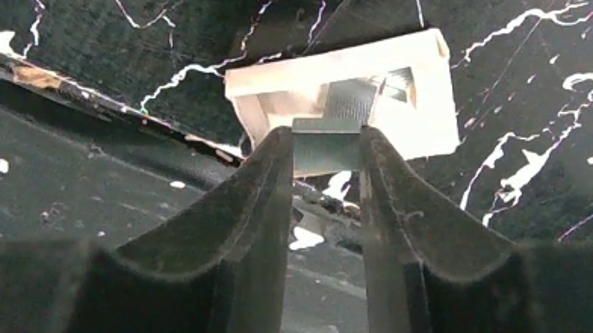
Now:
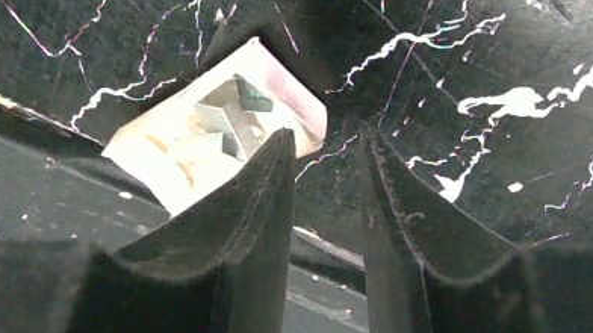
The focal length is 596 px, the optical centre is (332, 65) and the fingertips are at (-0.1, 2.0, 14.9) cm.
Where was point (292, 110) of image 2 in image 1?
[406, 86]
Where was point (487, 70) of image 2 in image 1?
out of view
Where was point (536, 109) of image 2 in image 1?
out of view
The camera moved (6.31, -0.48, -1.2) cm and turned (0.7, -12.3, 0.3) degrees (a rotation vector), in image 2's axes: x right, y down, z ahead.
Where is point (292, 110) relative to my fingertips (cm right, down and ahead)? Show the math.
Same point in image 1: (406, 86)
Lens distortion: small
Without the rotation = (406, 86) rotated by (-0.7, 12.3, -0.3) degrees = (542, 94)
Shift in x = 542 - 292 = 250 px
Pixels from centre = 542 - 332 = 210 px
Depth = (focal length × move right - pixels from centre × move ahead) / shift = (596 × 6.31 - 210 × (-1.2)) / 250 = (3760.76 - (-252)) / 250 = 4012.76 / 250 = 16.1 cm
Right of the camera = (x - centre x) × depth / focal length = (292 - 332) × 16.1 / 596 = -1.1 cm
Down from the camera = (y - centre y) × depth / focal length = (110 - 65) × 16.1 / 596 = 1.2 cm
From the fingertips = (right, down, depth) - fingertips = (-1.1, 1.2, 16.1) - (-0.1, 2.0, 14.9) = (-1.0, -0.8, 1.2) cm
Is that point where the fingertips would close? maybe
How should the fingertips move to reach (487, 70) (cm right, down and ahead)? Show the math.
Same point in image 1: out of view, so can't triangulate
Estimated depth ≈ 14.8 cm
Right of the camera = (x - centre x) × depth / focal length = (487 - 332) × 14.8 / 596 = 3.8 cm
Down from the camera = (y - centre y) × depth / focal length = (70 - 65) × 14.8 / 596 = 0.1 cm
From the fingertips = (right, down, depth) - fingertips = (3.8, 0.1, 14.8) - (-0.1, 2.0, 14.9) = (3.9, -1.9, -0.1) cm
Is that point where the fingertips would close? maybe
